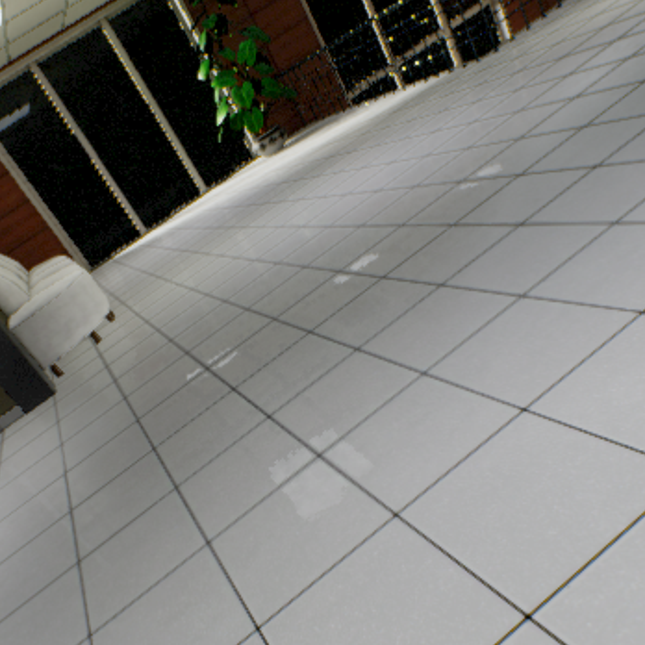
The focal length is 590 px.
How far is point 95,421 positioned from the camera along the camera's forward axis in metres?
3.63

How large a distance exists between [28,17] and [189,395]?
24.5 feet

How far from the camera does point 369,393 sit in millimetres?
2311

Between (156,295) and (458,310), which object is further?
(156,295)

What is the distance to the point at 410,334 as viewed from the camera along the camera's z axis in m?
2.57

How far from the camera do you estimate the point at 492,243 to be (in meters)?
2.97

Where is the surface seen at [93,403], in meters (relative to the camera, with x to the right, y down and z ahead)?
(-1.61, 0.57, 3.98)

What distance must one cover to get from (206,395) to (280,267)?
5.28 feet

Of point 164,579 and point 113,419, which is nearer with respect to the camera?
point 164,579

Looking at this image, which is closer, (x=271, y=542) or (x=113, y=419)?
(x=271, y=542)

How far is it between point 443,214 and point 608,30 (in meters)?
2.95

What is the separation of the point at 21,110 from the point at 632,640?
11203mm

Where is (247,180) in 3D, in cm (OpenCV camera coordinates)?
(-124, -217, 972)

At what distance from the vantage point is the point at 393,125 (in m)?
7.02

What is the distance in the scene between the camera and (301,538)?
5.77 ft

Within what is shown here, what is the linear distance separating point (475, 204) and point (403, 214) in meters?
0.63

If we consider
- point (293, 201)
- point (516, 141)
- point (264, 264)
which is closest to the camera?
point (516, 141)

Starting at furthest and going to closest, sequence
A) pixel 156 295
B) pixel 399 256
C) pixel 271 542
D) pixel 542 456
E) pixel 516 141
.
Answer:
pixel 156 295, pixel 516 141, pixel 399 256, pixel 271 542, pixel 542 456

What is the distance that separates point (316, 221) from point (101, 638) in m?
3.88

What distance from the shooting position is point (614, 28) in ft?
17.8

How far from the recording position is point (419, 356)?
7.79 feet

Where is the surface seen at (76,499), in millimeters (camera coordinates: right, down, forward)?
(-1234, 888, 2771)

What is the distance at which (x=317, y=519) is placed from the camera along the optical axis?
1798 millimetres
